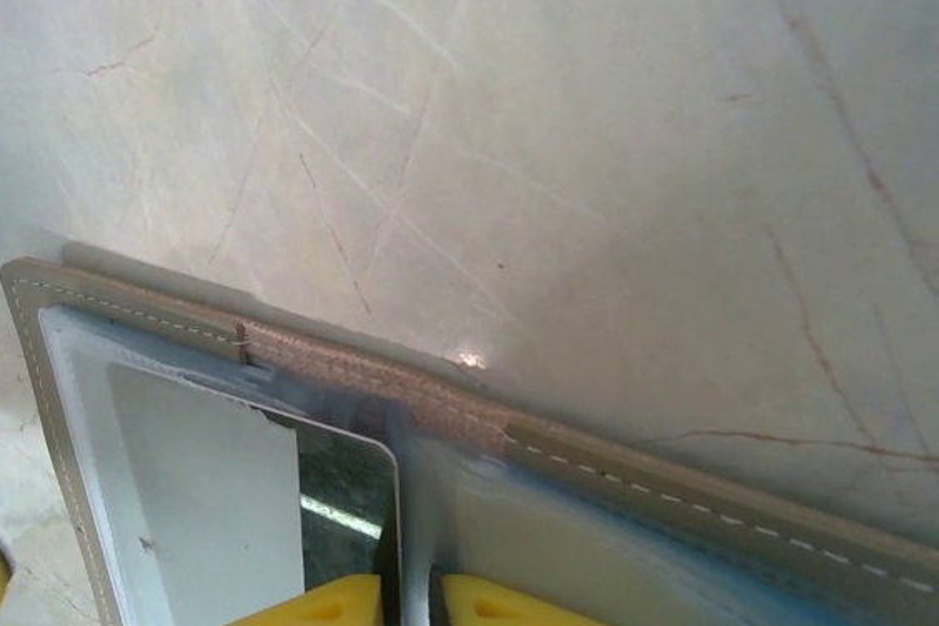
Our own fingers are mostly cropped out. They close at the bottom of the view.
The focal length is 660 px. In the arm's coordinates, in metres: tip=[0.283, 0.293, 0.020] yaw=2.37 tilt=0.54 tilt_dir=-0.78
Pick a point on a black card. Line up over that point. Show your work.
Black card: at (348, 496)
Where the gripper would land: (408, 608)
Gap right in the image: about -0.009 m
Gap up in the image: about 0.016 m
Image right, in the arm's axes = (cos(yaw), sin(yaw)) = (cos(2.37), sin(2.37)) = (-0.717, 0.697)
Image up, in the arm's axes = (-sin(yaw), cos(yaw)) = (-0.697, -0.717)
Move = gap right * image right + gap up * image up = -0.009 * (-0.717, 0.697) + 0.016 * (-0.697, -0.717) = (-0.005, -0.018) m
Target = tip + move = (0.283, 0.293) + (-0.005, -0.018) = (0.278, 0.275) m
Distance to move = sqrt((-0.005)^2 + (-0.018)^2) = 0.019 m
Lined up already (within 0.02 m)? 0.019 < 0.02, so yes
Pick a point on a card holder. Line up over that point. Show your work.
Card holder: at (190, 460)
Where the gripper would land: (408, 608)
Gap right in the image: about -0.042 m
Gap up in the image: about 0.011 m
Image right, in the arm's axes = (cos(yaw), sin(yaw)) = (cos(2.37), sin(2.37)) = (-0.717, 0.697)
Image up, in the arm's axes = (-sin(yaw), cos(yaw)) = (-0.697, -0.717)
Move = gap right * image right + gap up * image up = -0.042 * (-0.717, 0.697) + 0.011 * (-0.697, -0.717) = (0.022, -0.037) m
Target = tip + move = (0.283, 0.293) + (0.022, -0.037) = (0.305, 0.256) m
Distance to move = sqrt(0.022^2 + (-0.037)^2) = 0.043 m
Lined up already (within 0.02 m)? 0.043 >= 0.02, so no
